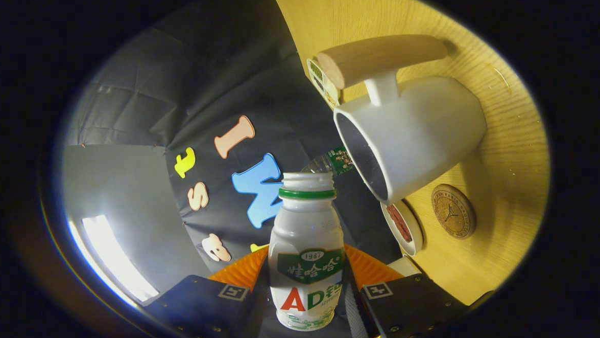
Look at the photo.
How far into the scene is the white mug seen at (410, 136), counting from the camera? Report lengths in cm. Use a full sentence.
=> The white mug seen at (410, 136) sits 6.4 cm from the camera.
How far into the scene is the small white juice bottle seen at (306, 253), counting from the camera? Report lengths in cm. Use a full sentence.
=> The small white juice bottle seen at (306, 253) sits 8.9 cm from the camera.
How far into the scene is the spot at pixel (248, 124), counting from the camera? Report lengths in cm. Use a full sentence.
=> The spot at pixel (248, 124) sits 92.5 cm from the camera.
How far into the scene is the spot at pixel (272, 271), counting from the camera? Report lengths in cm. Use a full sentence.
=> The spot at pixel (272, 271) sits 9.3 cm from the camera.
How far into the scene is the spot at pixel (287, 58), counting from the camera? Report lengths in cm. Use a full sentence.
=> The spot at pixel (287, 58) sits 87.4 cm from the camera.
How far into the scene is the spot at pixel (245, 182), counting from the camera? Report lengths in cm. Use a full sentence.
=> The spot at pixel (245, 182) sits 87.6 cm from the camera.
